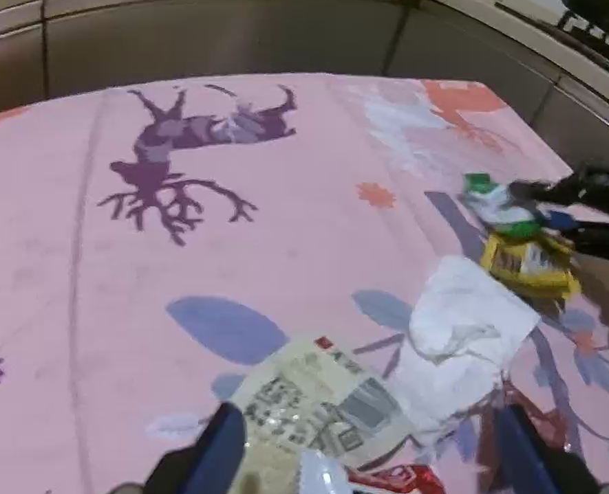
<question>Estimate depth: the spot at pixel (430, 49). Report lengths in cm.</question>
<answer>Around 85.0 centimetres.</answer>
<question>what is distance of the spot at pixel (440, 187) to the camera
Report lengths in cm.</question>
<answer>Approximately 35.8 centimetres.</answer>
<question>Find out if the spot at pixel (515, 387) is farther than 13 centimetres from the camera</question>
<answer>Yes.</answer>
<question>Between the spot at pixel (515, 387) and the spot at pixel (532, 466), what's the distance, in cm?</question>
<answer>Straight line: 17.7 centimetres.</answer>
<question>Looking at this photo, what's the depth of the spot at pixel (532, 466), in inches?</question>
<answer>The camera is 2.9 inches from the spot at pixel (532, 466).</answer>
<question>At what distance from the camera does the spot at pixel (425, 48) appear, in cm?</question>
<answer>86.1 centimetres or so.</answer>
